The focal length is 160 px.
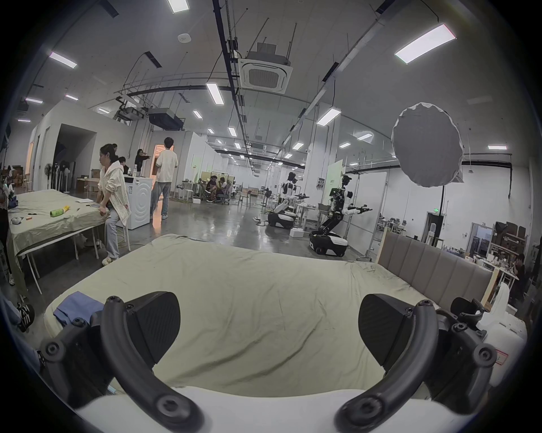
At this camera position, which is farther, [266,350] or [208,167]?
[208,167]

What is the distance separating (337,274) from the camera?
102.5 cm

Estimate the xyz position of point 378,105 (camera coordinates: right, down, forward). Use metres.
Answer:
(4.162, -4.350, 4.298)

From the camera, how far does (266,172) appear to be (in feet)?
26.654

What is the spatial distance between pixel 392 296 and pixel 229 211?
17.472 ft

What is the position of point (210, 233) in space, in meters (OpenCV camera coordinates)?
(-1.127, 0.302, 2.832)

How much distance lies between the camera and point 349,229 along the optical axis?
12.060 ft

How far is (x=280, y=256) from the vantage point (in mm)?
1206

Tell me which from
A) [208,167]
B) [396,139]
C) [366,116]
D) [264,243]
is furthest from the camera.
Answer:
[208,167]

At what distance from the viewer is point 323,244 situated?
2.740m

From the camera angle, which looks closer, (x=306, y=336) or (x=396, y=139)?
(x=306, y=336)

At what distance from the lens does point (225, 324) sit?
17.90 inches

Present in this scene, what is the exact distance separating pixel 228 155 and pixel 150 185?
242.74 inches

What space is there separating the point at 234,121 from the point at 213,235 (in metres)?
7.045

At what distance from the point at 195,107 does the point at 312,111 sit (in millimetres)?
6193

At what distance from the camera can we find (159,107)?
5.171 meters

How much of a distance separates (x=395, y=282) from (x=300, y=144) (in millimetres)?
7449

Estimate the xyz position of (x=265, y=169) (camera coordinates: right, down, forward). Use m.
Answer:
(-0.271, -2.510, 8.129)

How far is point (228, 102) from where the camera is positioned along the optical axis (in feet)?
20.376

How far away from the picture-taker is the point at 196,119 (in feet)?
23.632

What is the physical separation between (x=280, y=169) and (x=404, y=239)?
298.39 inches

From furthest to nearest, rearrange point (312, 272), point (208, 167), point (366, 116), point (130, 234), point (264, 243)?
point (208, 167), point (366, 116), point (264, 243), point (130, 234), point (312, 272)

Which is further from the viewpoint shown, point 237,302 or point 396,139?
point 396,139
